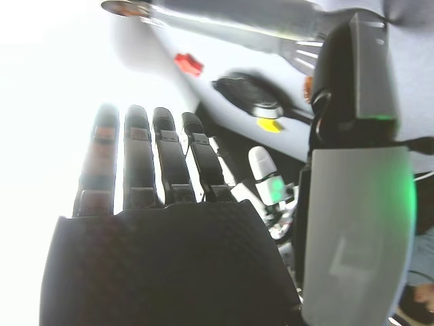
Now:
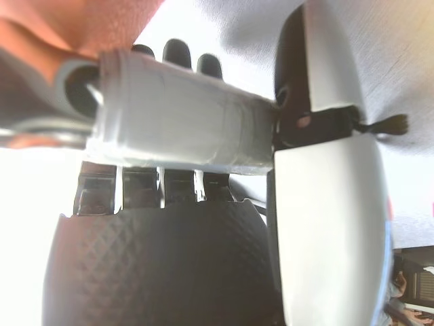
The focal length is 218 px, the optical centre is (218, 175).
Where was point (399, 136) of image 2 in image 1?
[407, 15]
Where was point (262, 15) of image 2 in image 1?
out of view
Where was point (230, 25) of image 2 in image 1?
out of view
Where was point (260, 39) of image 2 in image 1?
out of view
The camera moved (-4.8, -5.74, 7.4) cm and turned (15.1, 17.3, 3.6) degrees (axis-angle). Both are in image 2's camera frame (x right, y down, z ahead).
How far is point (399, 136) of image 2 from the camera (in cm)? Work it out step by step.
In image 1: (407, 15)
Lens distortion: too large to triangulate
Depth ≈ 15.5 cm
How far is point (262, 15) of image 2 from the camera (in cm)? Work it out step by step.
In image 1: out of view, so can't triangulate
Depth ≈ 11.6 cm
